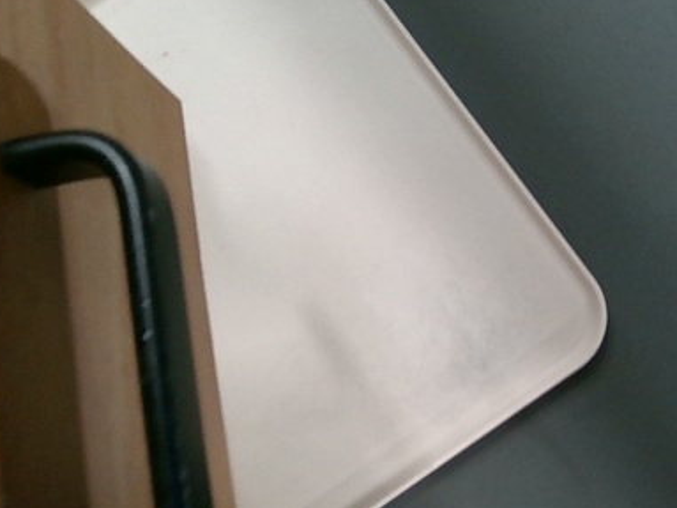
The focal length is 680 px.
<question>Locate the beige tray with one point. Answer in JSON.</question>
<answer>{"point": [373, 287]}</answer>
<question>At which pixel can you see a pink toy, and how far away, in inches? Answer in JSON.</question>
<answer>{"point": null, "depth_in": null}</answer>
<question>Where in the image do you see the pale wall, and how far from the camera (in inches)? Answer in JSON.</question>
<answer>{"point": null, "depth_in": null}</answer>
